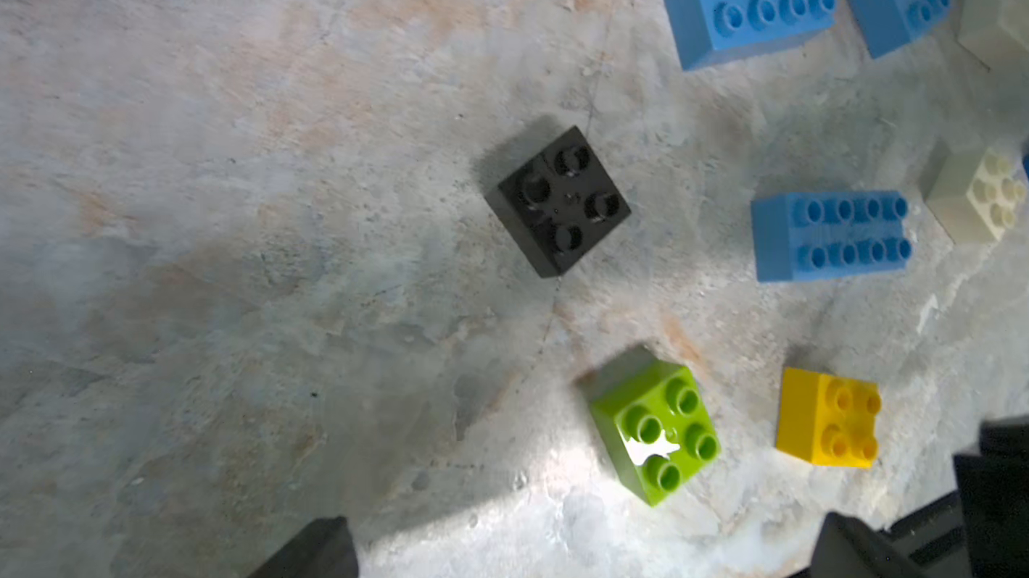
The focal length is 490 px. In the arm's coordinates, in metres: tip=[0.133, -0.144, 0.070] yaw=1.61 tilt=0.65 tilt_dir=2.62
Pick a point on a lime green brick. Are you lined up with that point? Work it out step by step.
Lime green brick: pixel (655, 434)
Spot straight below the gripper: (503, 446)
Offset right in the image ≈ 0.043 m
Offset up in the image ≈ 0.004 m
Image right, in the arm's axes = (cos(yaw), sin(yaw)) = (cos(1.61), sin(1.61)) = (-0.039, 0.999)
Image up, in the arm's axes = (-sin(yaw), cos(yaw)) = (-0.999, -0.039)
Move = offset right × image right + offset up × image up = 0.043 × (-0.039, 0.999) + 0.004 × (-0.999, -0.039) = (-0.006, 0.043) m
New position = tip + move = (0.133, -0.144) + (-0.006, 0.043) = (0.127, -0.101) m
Distance to move = √((-0.006)² + 0.043²) = 0.043 m
Lined up (within 0.02 m)? 0.043 ≥ 0.02, so no
